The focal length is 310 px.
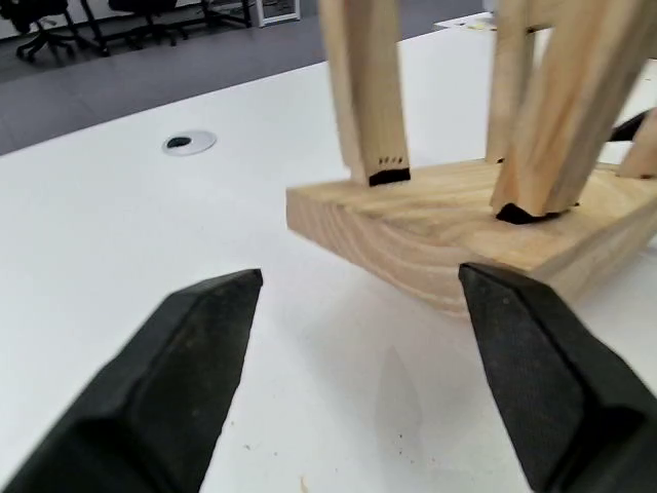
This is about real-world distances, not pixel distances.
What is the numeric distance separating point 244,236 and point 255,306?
0.553 feet

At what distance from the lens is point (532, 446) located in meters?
0.063

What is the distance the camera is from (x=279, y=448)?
15.1 centimetres

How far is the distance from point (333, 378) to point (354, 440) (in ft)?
0.110

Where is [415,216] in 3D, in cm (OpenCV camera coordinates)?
(2.9, -1.8, 12.1)

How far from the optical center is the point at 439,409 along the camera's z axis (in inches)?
6.56

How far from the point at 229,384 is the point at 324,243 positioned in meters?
0.088

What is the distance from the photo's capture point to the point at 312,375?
0.584 feet

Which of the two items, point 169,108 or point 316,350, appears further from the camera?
point 169,108

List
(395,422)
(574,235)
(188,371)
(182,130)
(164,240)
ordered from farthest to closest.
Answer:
(182,130), (164,240), (395,422), (574,235), (188,371)

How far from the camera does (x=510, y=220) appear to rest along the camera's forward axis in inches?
4.93

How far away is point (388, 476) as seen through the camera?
145 mm

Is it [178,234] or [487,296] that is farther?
[178,234]

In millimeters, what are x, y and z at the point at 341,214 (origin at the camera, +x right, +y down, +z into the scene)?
(1, -21, 136)

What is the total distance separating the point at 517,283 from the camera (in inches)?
2.83

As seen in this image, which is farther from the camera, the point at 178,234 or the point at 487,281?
the point at 178,234

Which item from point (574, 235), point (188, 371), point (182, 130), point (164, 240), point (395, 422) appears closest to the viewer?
point (188, 371)

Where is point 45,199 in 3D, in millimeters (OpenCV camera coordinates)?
(-262, -55, 276)

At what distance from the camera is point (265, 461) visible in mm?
148

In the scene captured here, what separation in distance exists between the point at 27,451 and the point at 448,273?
21.0 cm

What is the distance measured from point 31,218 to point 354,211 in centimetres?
29.5

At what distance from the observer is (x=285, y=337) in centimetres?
19.4

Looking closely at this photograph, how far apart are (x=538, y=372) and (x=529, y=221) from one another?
82mm
